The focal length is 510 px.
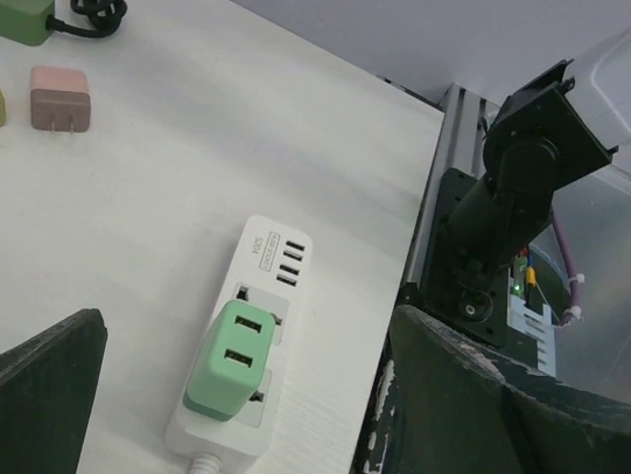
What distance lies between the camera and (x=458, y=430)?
4.12 inches

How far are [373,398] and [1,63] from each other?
0.382 meters

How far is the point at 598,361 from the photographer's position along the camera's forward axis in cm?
42.8

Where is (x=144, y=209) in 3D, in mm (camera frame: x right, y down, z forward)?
(-120, -19, 343)

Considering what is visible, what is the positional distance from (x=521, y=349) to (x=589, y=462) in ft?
1.167

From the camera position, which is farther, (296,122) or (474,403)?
(296,122)

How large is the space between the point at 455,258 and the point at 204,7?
0.395 meters

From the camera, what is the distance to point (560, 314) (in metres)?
0.450

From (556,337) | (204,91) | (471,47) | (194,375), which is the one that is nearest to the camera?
(194,375)

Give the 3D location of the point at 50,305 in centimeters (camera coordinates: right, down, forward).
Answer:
(-15.1, 3.9, 27.0)

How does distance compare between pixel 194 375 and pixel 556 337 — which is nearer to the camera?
pixel 194 375

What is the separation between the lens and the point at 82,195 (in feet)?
1.078

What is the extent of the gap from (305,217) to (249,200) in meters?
0.047

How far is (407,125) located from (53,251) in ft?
1.314

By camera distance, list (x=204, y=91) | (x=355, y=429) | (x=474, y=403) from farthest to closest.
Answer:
1. (x=204, y=91)
2. (x=355, y=429)
3. (x=474, y=403)

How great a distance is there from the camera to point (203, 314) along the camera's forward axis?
30.7 cm

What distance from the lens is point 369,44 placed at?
26.95 inches

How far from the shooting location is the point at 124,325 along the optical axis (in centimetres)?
28.1

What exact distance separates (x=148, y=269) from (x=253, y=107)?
222 millimetres

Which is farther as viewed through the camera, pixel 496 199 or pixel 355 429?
pixel 496 199

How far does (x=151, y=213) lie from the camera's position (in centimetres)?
34.4

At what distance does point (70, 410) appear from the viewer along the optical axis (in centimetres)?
11.2

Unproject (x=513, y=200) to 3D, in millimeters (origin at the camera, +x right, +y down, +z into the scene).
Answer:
(138, -26, 376)
